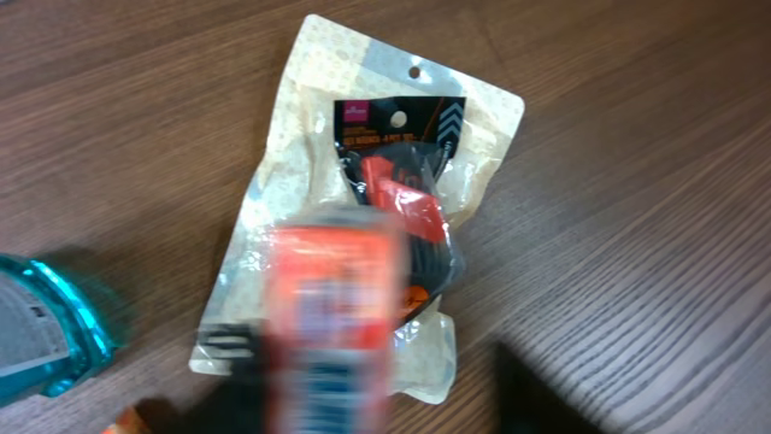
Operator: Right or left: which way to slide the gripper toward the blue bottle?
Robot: Left
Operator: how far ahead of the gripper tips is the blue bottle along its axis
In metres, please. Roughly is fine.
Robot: 0.05 meters
